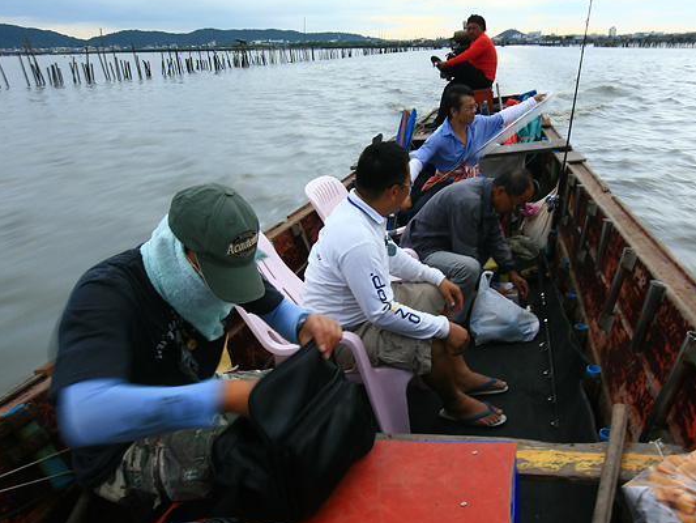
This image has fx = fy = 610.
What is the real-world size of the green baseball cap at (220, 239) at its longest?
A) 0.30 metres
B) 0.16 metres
A)
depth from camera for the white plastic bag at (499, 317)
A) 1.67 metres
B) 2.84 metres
B)
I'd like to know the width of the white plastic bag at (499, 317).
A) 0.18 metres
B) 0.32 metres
B)
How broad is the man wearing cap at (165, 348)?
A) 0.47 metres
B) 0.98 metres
A)
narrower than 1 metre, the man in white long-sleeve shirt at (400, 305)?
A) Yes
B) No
A)
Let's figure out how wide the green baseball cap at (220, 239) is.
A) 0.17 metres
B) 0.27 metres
A)
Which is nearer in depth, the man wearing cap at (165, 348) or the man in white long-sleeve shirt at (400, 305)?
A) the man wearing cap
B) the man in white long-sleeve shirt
A)
